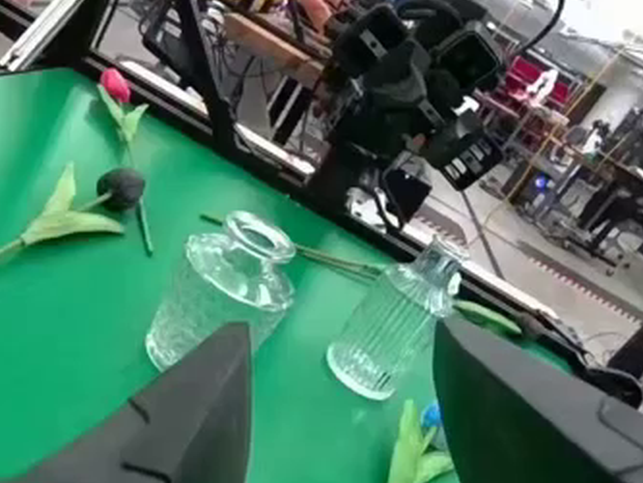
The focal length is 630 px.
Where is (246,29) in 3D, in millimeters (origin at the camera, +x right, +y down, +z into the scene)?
(-237, -656, 1930)

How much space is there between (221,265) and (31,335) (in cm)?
11.2

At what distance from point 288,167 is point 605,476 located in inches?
29.44

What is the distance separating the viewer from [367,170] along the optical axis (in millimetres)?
766

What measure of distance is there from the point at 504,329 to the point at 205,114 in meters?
0.45

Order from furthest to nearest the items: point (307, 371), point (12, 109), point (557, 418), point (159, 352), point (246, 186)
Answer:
point (246, 186)
point (12, 109)
point (307, 371)
point (159, 352)
point (557, 418)

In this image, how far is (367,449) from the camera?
1.379 feet

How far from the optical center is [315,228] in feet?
2.39

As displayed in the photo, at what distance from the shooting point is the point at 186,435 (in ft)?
0.22

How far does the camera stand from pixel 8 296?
1.149 ft

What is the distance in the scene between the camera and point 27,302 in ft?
1.17

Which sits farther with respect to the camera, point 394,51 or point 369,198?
point 369,198

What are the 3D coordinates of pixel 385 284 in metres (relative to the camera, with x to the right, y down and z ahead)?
(0.045, 0.032, 0.460)

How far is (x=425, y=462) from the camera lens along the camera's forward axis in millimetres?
435

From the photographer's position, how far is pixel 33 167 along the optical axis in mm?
495

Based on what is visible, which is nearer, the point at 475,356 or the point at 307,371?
the point at 475,356

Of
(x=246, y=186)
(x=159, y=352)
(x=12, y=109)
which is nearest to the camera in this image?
(x=159, y=352)

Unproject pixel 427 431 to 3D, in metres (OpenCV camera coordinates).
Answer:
(0.076, 0.137, 0.458)

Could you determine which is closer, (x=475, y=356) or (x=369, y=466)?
(x=475, y=356)

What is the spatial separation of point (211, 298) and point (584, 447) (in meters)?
0.29

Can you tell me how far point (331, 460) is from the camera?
390mm

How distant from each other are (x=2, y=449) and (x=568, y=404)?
0.871 ft
